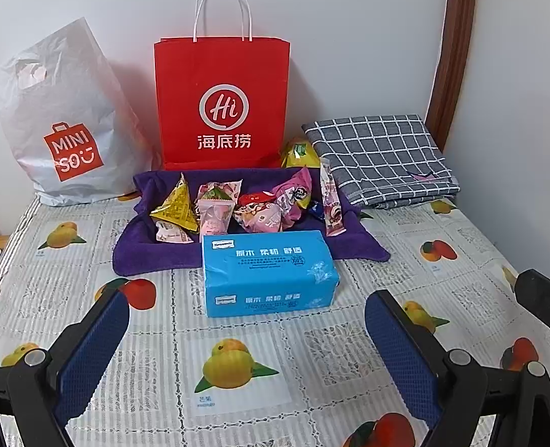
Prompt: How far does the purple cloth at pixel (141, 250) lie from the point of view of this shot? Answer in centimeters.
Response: 37.6 centimeters

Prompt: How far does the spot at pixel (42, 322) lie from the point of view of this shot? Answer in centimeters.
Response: 29.2 centimeters

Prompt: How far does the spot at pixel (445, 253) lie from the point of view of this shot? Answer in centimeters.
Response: 48.1 centimeters

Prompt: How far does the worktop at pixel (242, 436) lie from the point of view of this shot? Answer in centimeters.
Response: 24.0 centimeters

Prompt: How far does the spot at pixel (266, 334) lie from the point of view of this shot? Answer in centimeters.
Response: 34.0 centimeters

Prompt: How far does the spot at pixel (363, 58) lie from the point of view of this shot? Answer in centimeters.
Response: 60.9 centimeters

